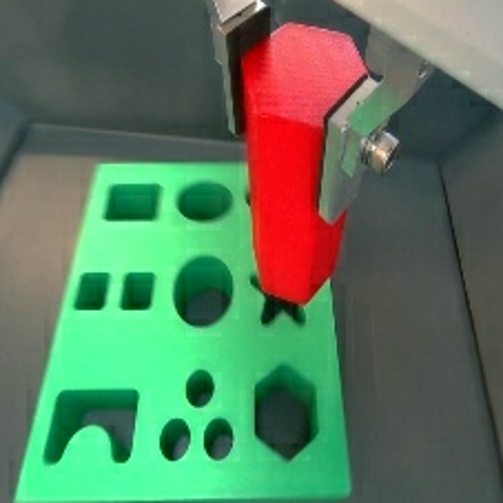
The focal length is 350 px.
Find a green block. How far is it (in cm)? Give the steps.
Location: (167, 382)
Edge pixels: (55, 335), (332, 330)
Apparent size = √((332 - 55)² + (335 - 330)²) = 277 px
Actual size ≈ 22.4 cm
Depth = focal length × actual size / apparent size = 350 × 22.4 / 277 = 28.3 cm
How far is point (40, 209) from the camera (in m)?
0.384
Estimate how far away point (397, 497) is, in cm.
27.8
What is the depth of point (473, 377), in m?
0.322
